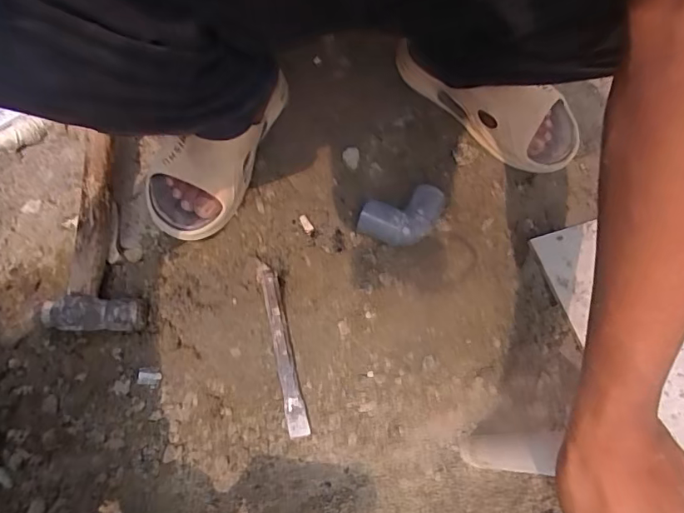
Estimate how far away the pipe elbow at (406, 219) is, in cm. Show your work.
Endpoints: (357, 230), (445, 204)
Actual span ≈ 10.3 cm
Span in pixels = √((445 − 357)² + (230 − 204)²) = 92 px
Focal length ≈ 490 px
Depth = focal length × actual span / span in pixels = 490 × 10.3 / 92 = 54.9 cm
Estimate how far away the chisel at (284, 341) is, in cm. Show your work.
Endpoints: (262, 263), (301, 438)
Actual span ≈ 18.4 cm
Span in pixels = √((301 − 262)² + (438 − 263)²) = 179 px
Depth = focal length × actual span / span in pixels = 490 × 18.4 / 179 = 50.4 cm
